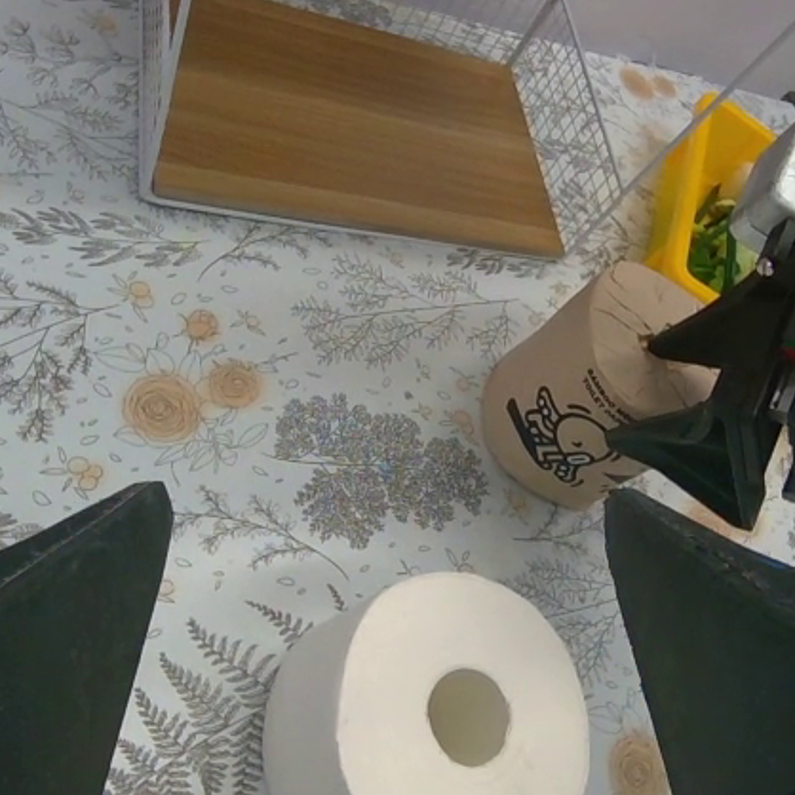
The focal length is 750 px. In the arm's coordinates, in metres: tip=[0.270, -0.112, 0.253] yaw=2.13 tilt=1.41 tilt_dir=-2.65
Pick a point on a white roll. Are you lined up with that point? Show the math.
White roll: pixel (426, 731)
Spot straight below the gripper: (171, 685)
Offset right in the image ≈ 0.076 m
Offset up in the image ≈ -0.024 m
Image right, in the arm's axes = (cos(yaw), sin(yaw)) = (cos(2.13), sin(2.13)) = (-0.531, 0.848)
Image up, in the arm's axes = (-sin(yaw), cos(yaw)) = (-0.848, -0.531)
Move = offset right × image right + offset up × image up = 0.076 × (-0.531, 0.848) + (-0.024) × (-0.848, -0.531) = (-0.020, 0.077) m
Target = tip + move = (0.270, -0.112) + (-0.020, 0.077) = (0.250, -0.035) m
Length of the move = √((-0.020)² + 0.077²) = 0.080 m
Lined up (within 0.02 m)? 0.080 ≥ 0.02, so no
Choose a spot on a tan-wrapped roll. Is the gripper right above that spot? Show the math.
Tan-wrapped roll: pixel (579, 379)
Spot straight below the gripper: (171, 685)
Offset right in the image ≈ 0.167 m
Offset up in the image ≈ 0.150 m
Image right, in the arm's axes = (cos(yaw), sin(yaw)) = (cos(2.13), sin(2.13)) = (-0.531, 0.848)
Image up, in the arm's axes = (-sin(yaw), cos(yaw)) = (-0.848, -0.531)
Move = offset right × image right + offset up × image up = 0.167 × (-0.531, 0.848) + 0.150 × (-0.848, -0.531) = (-0.216, 0.062) m
Target = tip + move = (0.270, -0.112) + (-0.216, 0.062) = (0.054, -0.050) m
Length of the move = √((-0.216)² + 0.062²) = 0.225 m
Lined up (within 0.02 m)? 0.225 ≥ 0.02, so no
